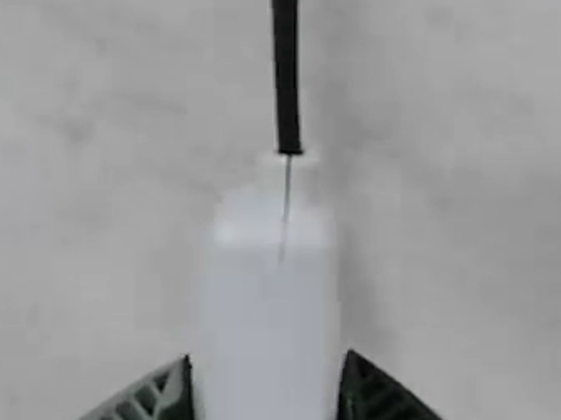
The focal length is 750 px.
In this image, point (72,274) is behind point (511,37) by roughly 2 centimeters.
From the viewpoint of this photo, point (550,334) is 14 centimeters away.
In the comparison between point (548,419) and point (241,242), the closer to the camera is point (241,242).
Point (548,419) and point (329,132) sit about 7 centimeters from each other.
